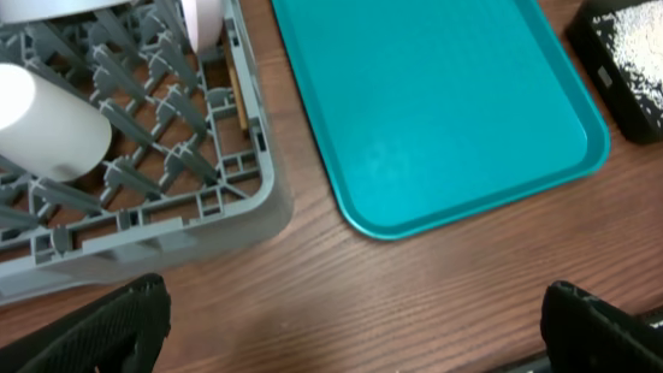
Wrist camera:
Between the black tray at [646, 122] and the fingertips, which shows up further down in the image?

The fingertips

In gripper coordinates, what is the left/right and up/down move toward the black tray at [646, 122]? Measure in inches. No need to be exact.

12 in right, 3 in down

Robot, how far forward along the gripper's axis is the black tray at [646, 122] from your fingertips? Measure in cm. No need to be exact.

About 30 cm

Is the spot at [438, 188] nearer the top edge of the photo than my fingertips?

Yes

